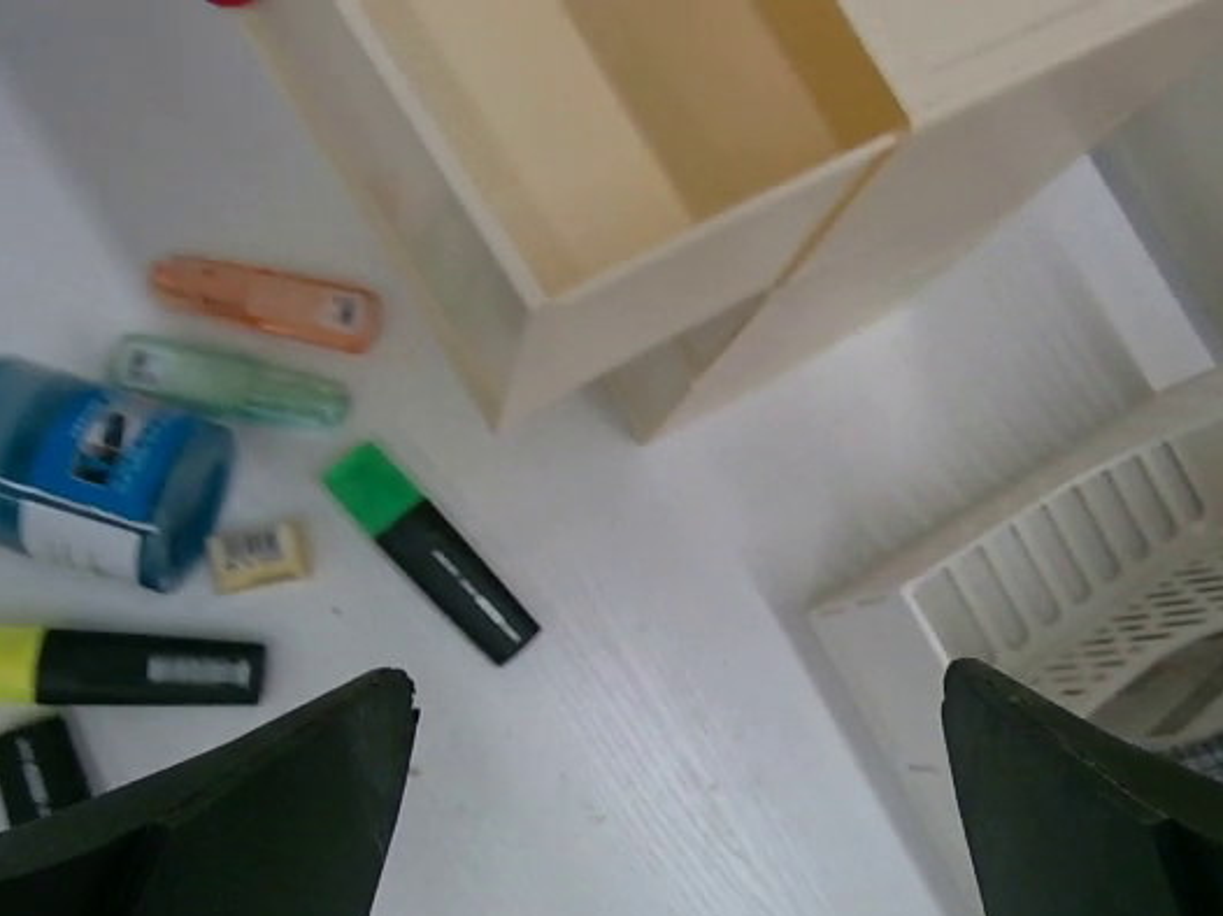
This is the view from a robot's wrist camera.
Operator: Does the orange case measure less than 0.037 m from side to side? Return a boolean.
Robot: True
Operator: From this vantage point, how far off is the small eraser at pixel (247, 559)? (in meters)
Robot: 0.347 m
Operator: Camera-to-orange case range? (in meters)
Robot: 0.369 m
